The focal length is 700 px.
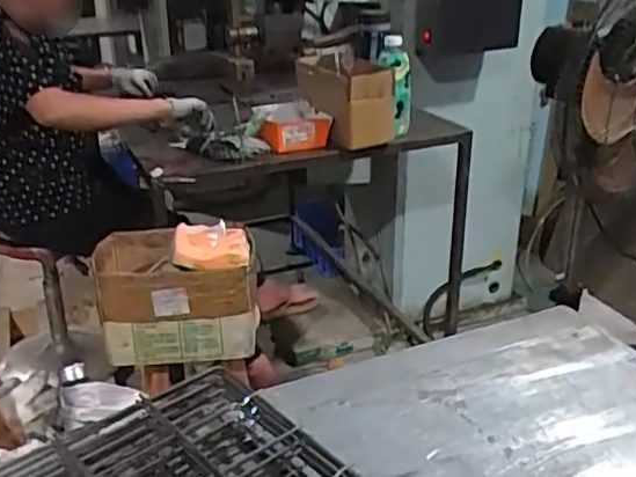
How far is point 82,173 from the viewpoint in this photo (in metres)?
1.75

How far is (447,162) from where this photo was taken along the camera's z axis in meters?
1.87

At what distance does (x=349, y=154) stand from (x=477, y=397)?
3.737 feet

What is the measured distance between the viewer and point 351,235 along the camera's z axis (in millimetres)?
2595

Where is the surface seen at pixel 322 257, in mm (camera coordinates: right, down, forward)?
(19, 81, 2950)

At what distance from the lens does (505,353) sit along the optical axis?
2.474 feet

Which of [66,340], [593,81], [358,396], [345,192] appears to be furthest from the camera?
[345,192]

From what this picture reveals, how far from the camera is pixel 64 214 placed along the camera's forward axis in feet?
5.98

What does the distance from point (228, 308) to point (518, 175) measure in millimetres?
1655

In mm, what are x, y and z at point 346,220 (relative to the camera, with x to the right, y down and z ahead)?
(105, -66, 2551)

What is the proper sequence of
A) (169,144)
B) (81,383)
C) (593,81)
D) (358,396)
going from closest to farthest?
1. (358,396)
2. (81,383)
3. (593,81)
4. (169,144)

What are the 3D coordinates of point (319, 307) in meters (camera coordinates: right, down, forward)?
(0.003, 0.251, 2.535)

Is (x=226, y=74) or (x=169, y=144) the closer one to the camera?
(x=169, y=144)

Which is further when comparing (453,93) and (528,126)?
(528,126)

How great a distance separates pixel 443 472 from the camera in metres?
0.60

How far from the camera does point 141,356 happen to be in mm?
1257

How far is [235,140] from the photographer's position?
1.63 metres

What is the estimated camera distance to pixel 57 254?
1887mm

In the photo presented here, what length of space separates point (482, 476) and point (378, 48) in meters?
1.32

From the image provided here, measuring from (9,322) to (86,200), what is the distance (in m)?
0.79

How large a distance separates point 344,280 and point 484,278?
0.52 metres

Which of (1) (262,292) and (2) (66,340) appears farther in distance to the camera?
(1) (262,292)

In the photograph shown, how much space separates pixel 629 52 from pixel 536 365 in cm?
74.6
